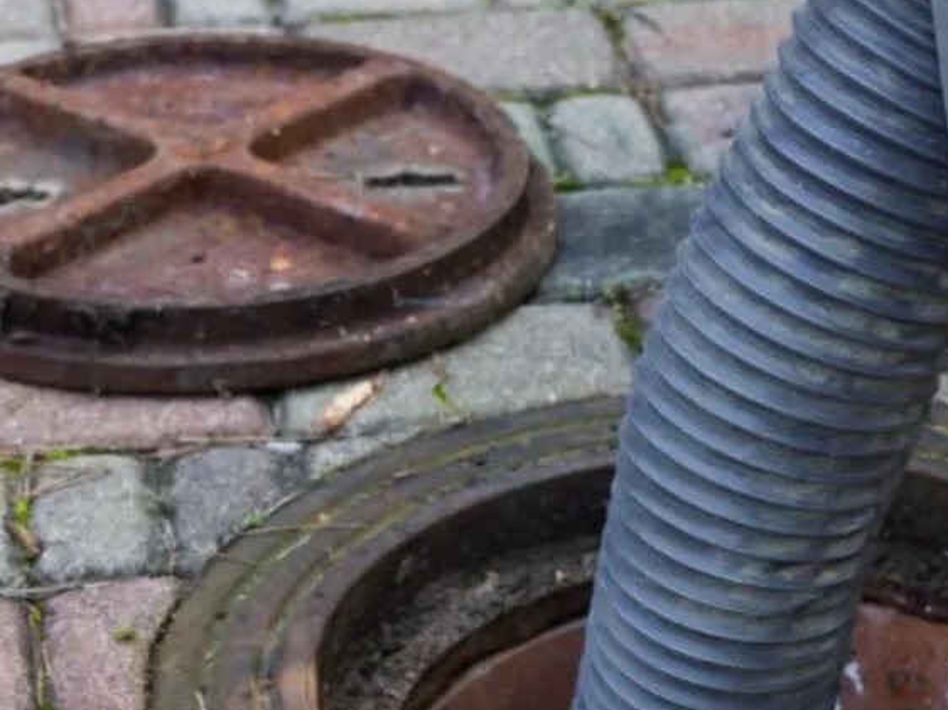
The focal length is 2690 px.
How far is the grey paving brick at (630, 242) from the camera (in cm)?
399.4
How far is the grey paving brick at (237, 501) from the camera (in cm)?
342.8
